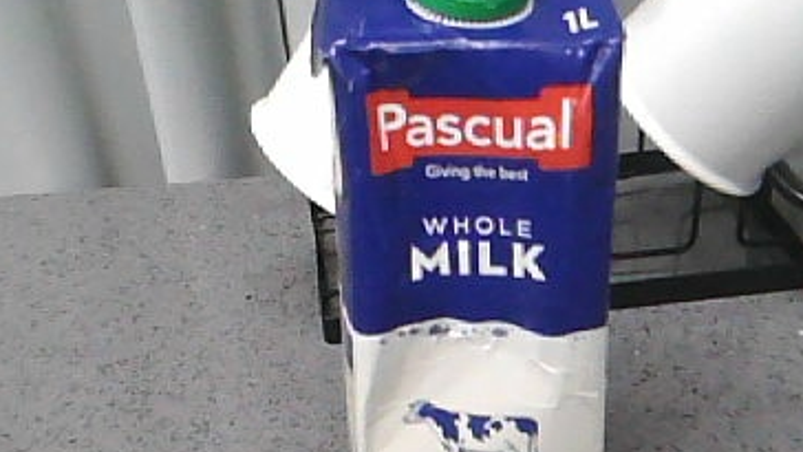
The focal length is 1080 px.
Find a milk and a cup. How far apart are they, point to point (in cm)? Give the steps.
Milk: at (477, 128), depth ≈ 25.8 cm
Cup: at (777, 20), depth ≈ 39.3 cm
Difference across the image ≈ 13.4 cm
Depth difference = 39.3 - 25.8 = 13.5 cm
Total distance = sqrt(difference across the image^2 + depth difference^2) = sqrt(13.4^2 + 13.5^2) = 19.0 cm
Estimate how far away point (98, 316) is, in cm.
51.6
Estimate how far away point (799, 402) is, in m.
0.430
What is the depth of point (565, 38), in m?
0.249
